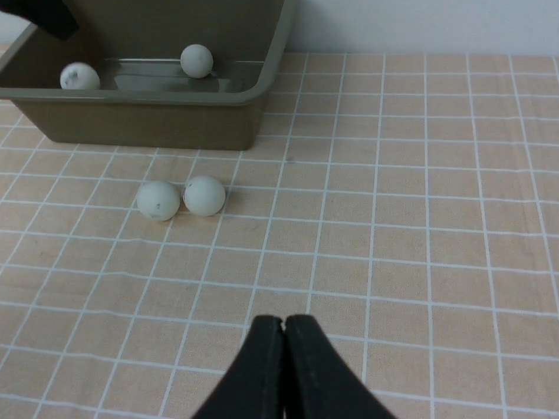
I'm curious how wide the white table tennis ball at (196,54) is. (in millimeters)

Roughly 39 millimeters.

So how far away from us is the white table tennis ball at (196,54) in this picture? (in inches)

Roughly 25.5 inches.

